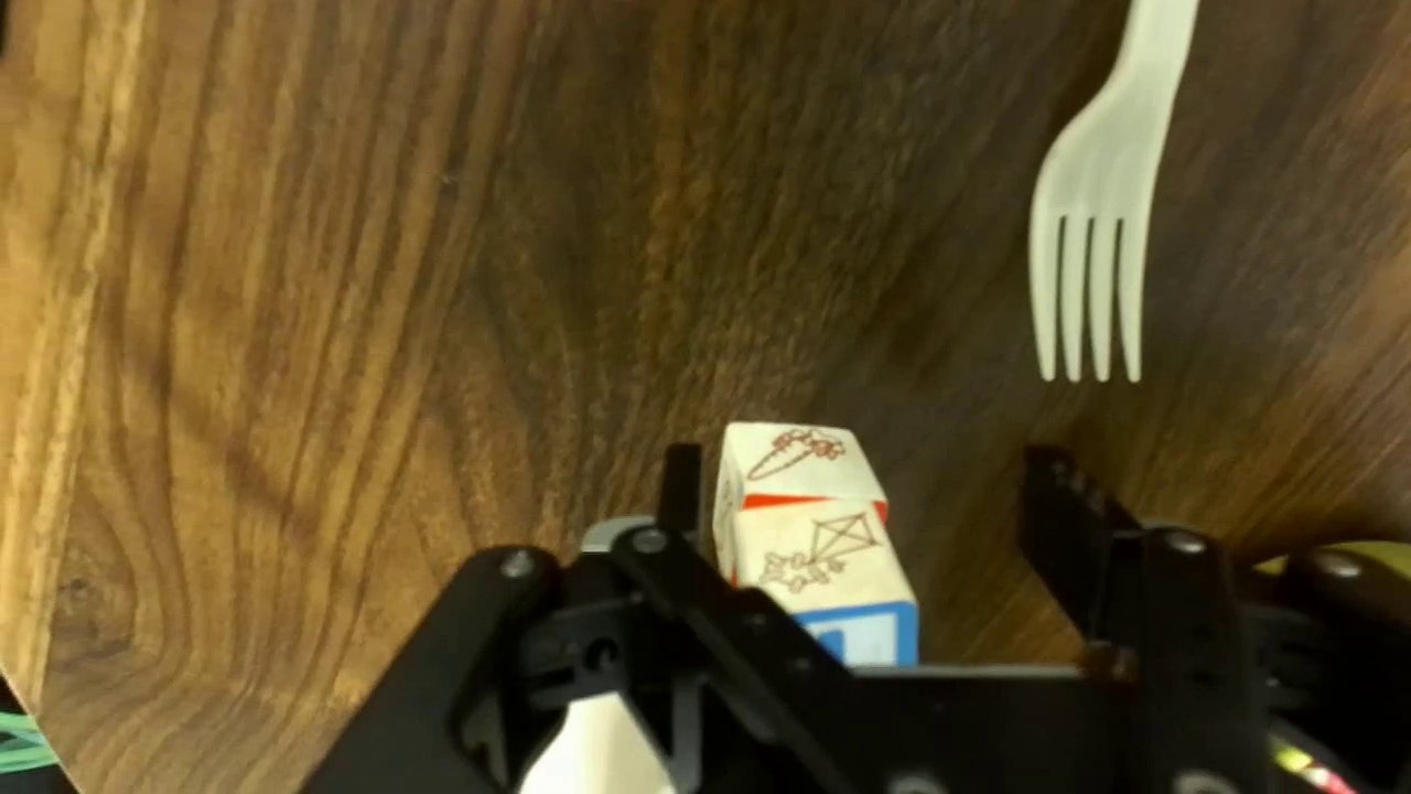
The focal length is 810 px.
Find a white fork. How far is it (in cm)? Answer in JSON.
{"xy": [1102, 210], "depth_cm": 16.7}
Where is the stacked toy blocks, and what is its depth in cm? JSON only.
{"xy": [821, 539], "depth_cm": 15.1}
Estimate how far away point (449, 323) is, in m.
0.168
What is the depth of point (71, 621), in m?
0.193
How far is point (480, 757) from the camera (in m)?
0.086
